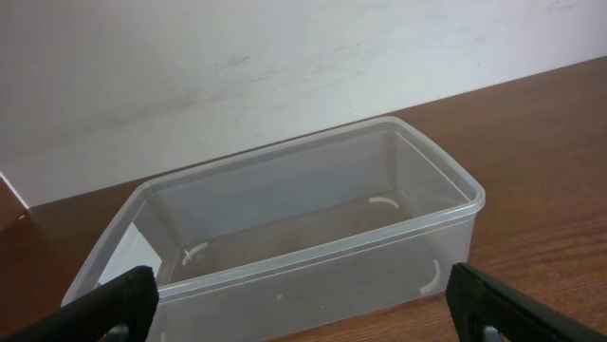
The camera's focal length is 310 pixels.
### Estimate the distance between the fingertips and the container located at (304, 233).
28.2 cm.

